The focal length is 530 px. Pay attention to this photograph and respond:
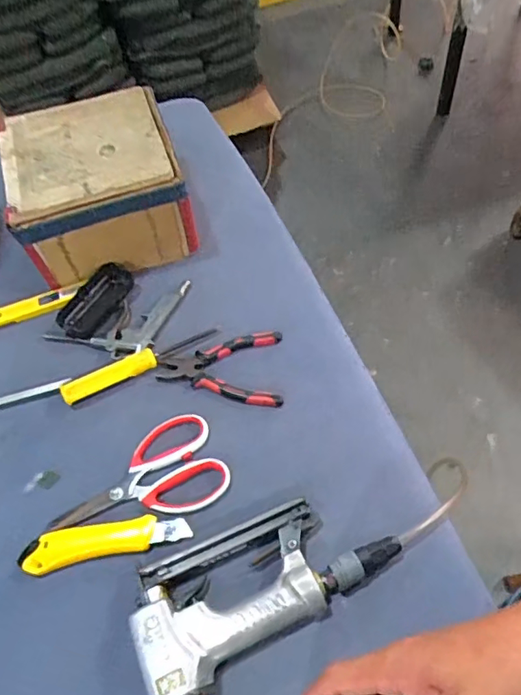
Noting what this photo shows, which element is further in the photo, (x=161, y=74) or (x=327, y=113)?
(x=327, y=113)

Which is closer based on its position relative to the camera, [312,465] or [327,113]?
[312,465]

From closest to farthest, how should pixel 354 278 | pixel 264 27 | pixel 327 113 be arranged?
pixel 354 278 < pixel 327 113 < pixel 264 27

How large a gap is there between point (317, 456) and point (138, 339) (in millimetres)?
263

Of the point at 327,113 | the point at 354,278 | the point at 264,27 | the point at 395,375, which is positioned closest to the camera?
the point at 395,375

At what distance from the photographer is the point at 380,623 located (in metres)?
0.489

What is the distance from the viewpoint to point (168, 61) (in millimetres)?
1777

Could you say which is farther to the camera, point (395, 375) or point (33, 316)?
point (395, 375)

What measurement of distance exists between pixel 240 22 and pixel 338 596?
1.569m

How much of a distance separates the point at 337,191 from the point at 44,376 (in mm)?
1227

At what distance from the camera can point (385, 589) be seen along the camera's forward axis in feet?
1.644

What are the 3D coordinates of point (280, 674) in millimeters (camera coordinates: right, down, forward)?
(18, 288, 465)

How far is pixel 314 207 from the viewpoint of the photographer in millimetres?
1680

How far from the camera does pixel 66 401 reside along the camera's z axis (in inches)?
24.22

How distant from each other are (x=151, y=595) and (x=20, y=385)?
313mm

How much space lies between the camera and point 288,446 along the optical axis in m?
0.582

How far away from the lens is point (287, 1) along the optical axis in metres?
2.340

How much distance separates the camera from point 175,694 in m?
0.429

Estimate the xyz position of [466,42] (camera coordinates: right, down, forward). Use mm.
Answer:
(729, -1076, 1911)

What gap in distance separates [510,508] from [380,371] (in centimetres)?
44.9

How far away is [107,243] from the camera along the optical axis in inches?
26.96

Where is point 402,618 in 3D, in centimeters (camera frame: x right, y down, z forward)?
(13.2, 25.2, 49.2)

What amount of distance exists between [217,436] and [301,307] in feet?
0.671
